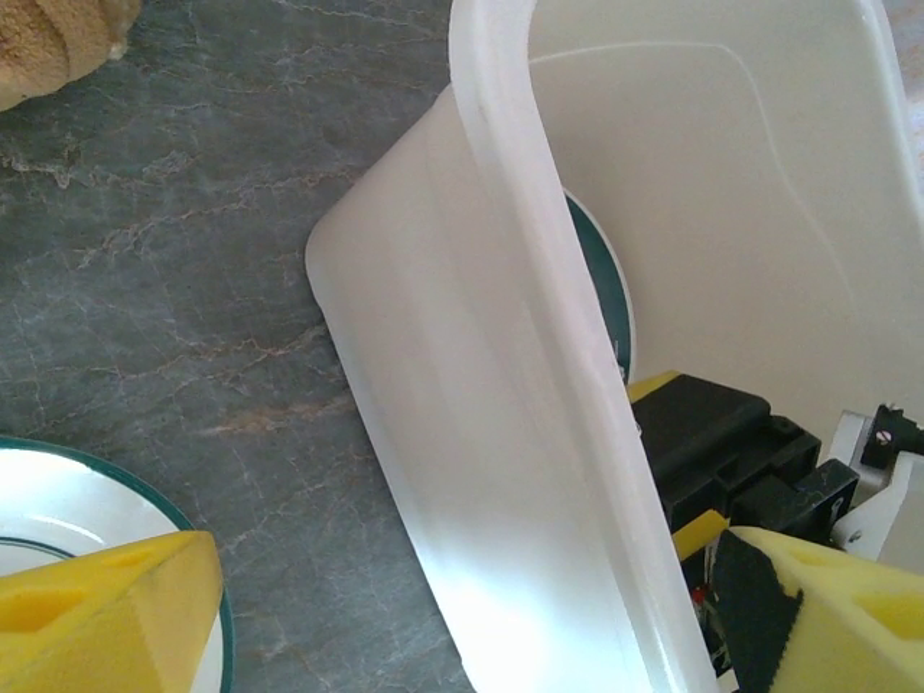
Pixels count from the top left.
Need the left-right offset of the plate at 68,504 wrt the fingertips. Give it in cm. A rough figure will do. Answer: Close to 14 centimeters left.
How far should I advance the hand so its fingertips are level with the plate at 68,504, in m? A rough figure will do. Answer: About 0.09 meters.
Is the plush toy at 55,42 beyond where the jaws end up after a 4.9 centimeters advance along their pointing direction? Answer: Yes.
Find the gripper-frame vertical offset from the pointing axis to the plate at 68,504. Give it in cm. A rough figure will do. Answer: The TCP, moving up or down in the gripper's frame to center on the plate at 68,504, needs to go 7 centimeters down.
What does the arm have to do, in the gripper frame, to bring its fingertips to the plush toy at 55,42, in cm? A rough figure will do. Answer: Move 12 centimeters left, 8 centimeters up and 12 centimeters forward.
